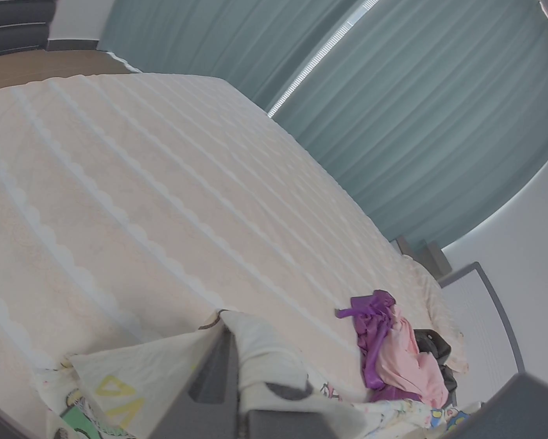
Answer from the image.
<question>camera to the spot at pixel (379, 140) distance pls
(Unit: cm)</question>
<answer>It's roughly 120.0 cm from the lens.</answer>
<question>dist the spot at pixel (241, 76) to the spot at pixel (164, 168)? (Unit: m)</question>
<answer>~1.153 m</answer>
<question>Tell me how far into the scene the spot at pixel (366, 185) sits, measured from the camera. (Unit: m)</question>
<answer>1.382 m, roughly.</answer>
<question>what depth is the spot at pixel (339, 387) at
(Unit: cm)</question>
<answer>Estimated at 25.9 cm.</answer>
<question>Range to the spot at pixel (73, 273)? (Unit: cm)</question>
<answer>11.9 cm or so.</answer>
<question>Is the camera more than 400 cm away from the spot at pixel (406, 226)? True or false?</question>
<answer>False</answer>
